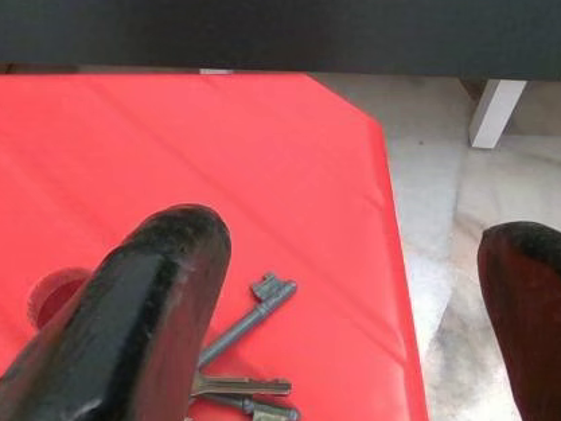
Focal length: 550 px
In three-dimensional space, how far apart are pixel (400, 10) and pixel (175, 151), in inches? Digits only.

13.9

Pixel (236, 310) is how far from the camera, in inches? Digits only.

8.4

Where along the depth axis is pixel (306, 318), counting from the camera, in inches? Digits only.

8.3

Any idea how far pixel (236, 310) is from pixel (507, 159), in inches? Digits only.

27.7

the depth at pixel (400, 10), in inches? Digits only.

20.6

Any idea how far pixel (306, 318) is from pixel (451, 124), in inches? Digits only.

27.7

